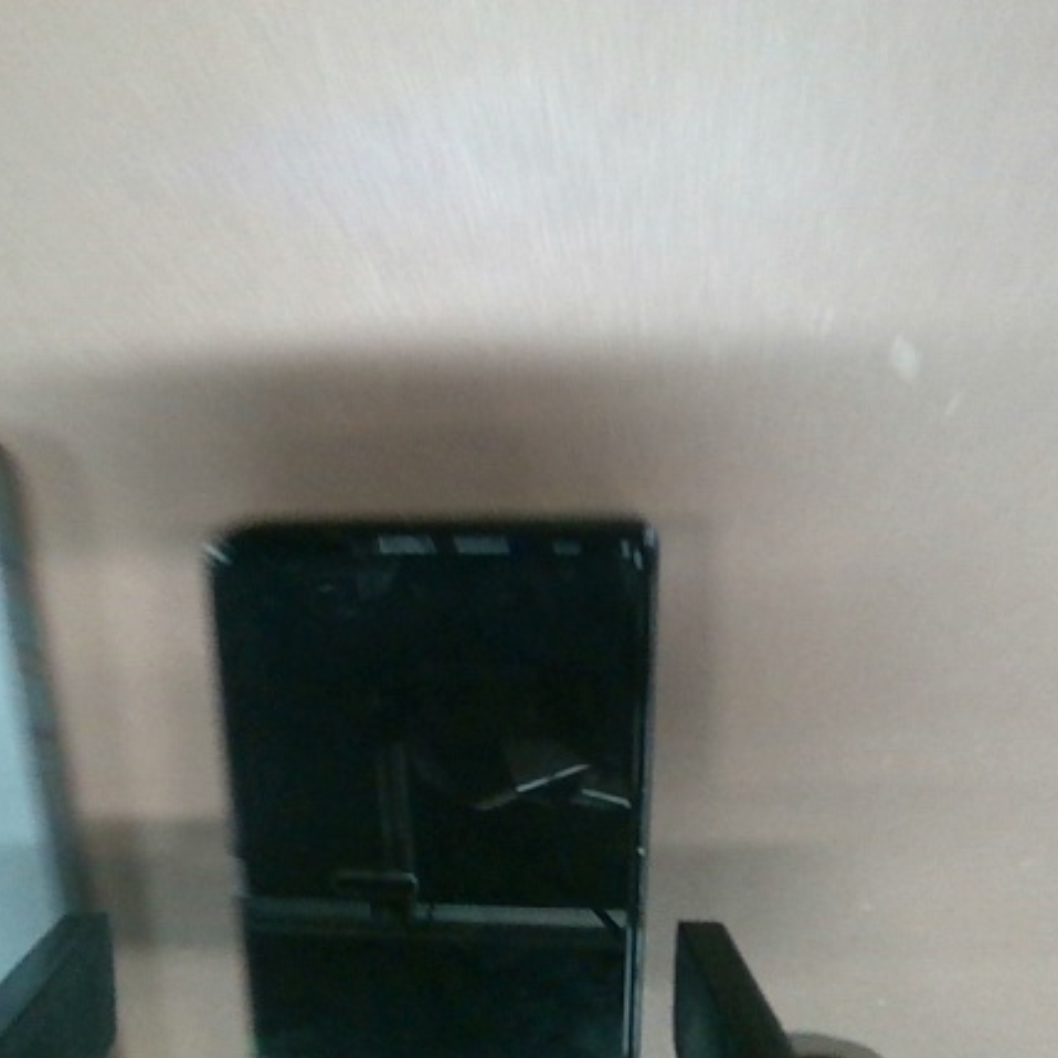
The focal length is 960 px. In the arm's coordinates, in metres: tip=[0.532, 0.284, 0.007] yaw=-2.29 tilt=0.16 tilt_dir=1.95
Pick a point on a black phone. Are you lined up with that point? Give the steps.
Black phone: at (430, 815)
Spot straight below the gripper: (404, 943)
Error right in the image ~ 0.006 m
Error up in the image ~ 0.028 m
Image right, in the arm's axes = (cos(yaw), sin(yaw)) = (cos(-2.29), sin(-2.29)) = (-0.659, -0.752)
Image up, in the arm's axes = (-sin(yaw), cos(yaw)) = (0.752, -0.659)
Move = error right * image right + error up * image up = 0.006 * (-0.659, -0.752) + 0.028 * (0.752, -0.659) = (0.017, -0.023) m
New position = tip + move = (0.532, 0.284) + (0.017, -0.023) = (0.549, 0.261) m
Distance to move = sqrt(0.017**2 + (-0.023)**2) = 0.029 m
Lined up (within 0.02 m)? 0.029 >= 0.02, so no
